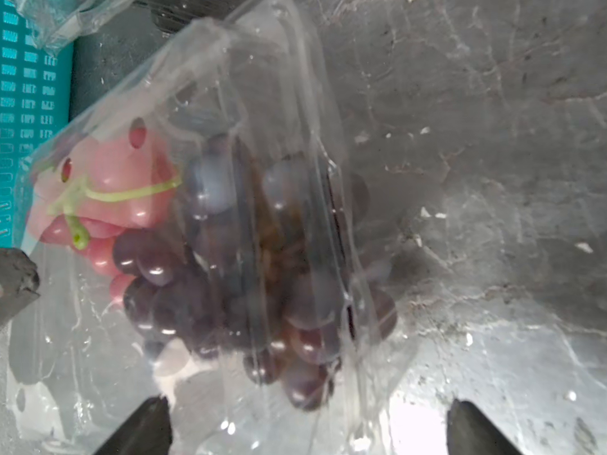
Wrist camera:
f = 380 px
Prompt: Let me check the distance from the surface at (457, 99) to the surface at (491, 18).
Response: roughly 0.025 m

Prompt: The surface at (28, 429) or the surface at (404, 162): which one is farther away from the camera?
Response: the surface at (28, 429)

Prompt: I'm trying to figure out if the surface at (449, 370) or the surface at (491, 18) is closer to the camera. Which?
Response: the surface at (491, 18)

